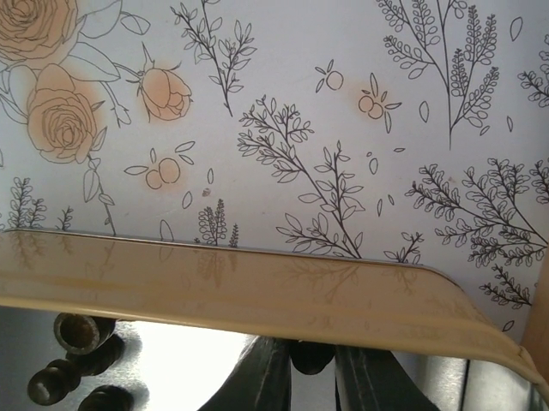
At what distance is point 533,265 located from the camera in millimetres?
114

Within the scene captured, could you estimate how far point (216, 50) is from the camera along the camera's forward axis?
125 mm

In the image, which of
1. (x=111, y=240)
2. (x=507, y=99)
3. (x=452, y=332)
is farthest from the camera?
(x=111, y=240)

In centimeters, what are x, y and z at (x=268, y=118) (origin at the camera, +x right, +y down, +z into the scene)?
(-0.2, -2.9, 12.5)

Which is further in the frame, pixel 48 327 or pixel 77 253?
pixel 48 327

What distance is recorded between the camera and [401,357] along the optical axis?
0.403 ft

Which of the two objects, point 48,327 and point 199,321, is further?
point 48,327

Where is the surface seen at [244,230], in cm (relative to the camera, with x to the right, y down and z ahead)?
(-1.0, 0.9, 13.1)

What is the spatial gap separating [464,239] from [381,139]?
44 mm

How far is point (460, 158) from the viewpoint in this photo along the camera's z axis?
0.376ft

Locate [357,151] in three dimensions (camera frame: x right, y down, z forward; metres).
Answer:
(0.028, -0.018, 0.120)

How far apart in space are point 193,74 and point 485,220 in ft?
0.359

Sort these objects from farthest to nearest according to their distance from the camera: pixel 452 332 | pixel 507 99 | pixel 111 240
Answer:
pixel 111 240 > pixel 507 99 > pixel 452 332

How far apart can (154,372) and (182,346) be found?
0.050ft

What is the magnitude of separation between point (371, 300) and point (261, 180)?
5.8 centimetres

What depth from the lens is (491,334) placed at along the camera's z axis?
0.076m

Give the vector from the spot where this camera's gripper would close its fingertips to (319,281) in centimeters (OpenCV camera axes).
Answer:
(0.1, -1.4, 0.8)

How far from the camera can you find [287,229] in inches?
5.04

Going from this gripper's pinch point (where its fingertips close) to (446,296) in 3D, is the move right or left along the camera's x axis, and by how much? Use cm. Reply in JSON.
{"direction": "right", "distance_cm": 3.6}

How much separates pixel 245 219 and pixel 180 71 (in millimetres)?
55

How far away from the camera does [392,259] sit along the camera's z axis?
12.3 cm

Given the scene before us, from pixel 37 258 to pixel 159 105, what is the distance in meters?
0.060

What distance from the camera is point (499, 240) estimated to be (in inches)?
4.54

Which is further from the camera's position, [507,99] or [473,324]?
[507,99]

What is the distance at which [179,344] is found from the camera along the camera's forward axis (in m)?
0.136

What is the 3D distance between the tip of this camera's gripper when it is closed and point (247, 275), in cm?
2.7

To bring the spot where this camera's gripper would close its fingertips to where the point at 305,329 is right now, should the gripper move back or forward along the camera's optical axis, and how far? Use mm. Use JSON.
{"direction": "back", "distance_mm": 20}
